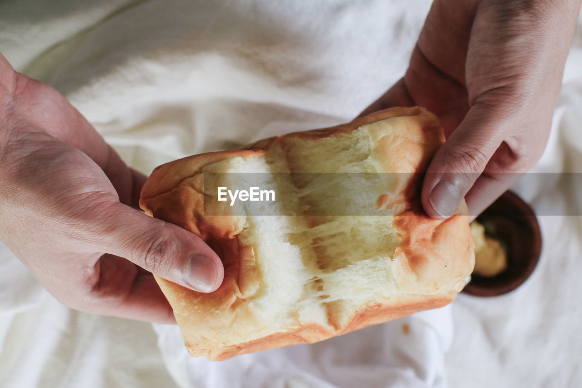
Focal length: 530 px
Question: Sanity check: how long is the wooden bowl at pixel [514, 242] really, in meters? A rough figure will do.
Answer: 0.06 m

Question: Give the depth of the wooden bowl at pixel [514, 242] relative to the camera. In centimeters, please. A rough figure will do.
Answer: 34 cm

